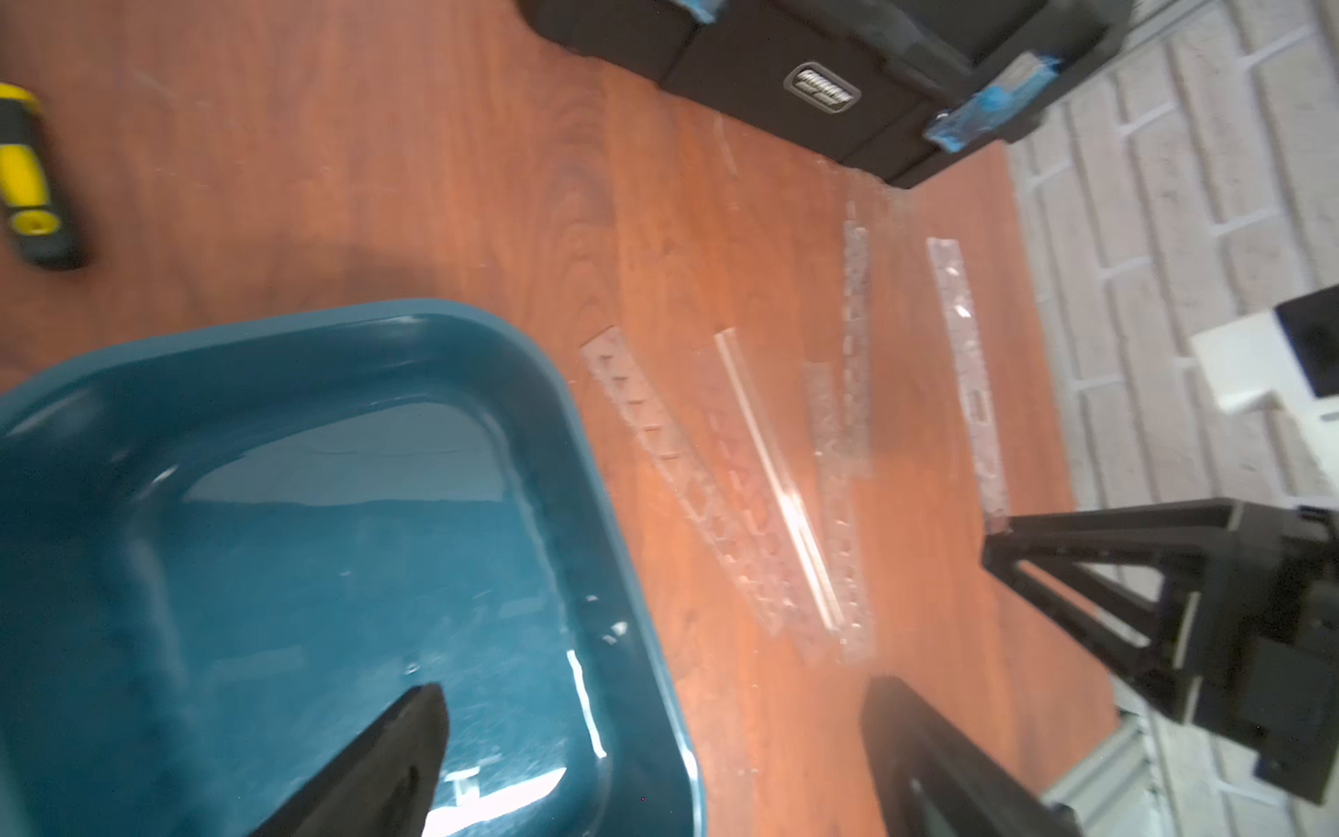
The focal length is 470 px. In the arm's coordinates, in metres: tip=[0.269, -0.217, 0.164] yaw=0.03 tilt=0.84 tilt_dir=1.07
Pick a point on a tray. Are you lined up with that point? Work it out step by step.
Tray: at (309, 513)
Spot straight below the gripper: (503, 611)
Gap right in the image ≈ -0.080 m
Gap up in the image ≈ 0.040 m
Image right, in the arm's axes = (cos(yaw), sin(yaw)) = (cos(0.03), sin(0.03)) = (1.000, 0.030)
Image up, in the arm's axes = (-sin(yaw), cos(yaw)) = (-0.030, 1.000)
Move = gap right × image right + gap up × image up = -0.080 × (1.000, 0.030) + 0.040 × (-0.030, 1.000) = (-0.081, 0.038) m
Goal = tip + move = (0.269, -0.217) + (-0.081, 0.038) = (0.188, -0.179) m
Distance to move = √((-0.081)² + 0.038²) = 0.089 m
Lined up (within 0.02 m)? 0.089 ≥ 0.02, so no
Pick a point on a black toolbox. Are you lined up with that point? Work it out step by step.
Black toolbox: at (844, 74)
Spot straight below the gripper: (503, 611)
Gap right in the image ≈ 0.180 m
Gap up in the image ≈ 0.314 m
Image right, in the arm's axes = (cos(yaw), sin(yaw)) = (cos(0.03), sin(0.03)) = (1.000, 0.030)
Image up, in the arm's axes = (-sin(yaw), cos(yaw)) = (-0.030, 1.000)
Move = gap right × image right + gap up × image up = 0.180 × (1.000, 0.030) + 0.314 × (-0.030, 1.000) = (0.171, 0.319) m
Goal = tip + move = (0.269, -0.217) + (0.171, 0.319) = (0.440, 0.102) m
Distance to move = √(0.171² + 0.319²) = 0.362 m
Lined up (within 0.02 m)? 0.362 ≥ 0.02, so no
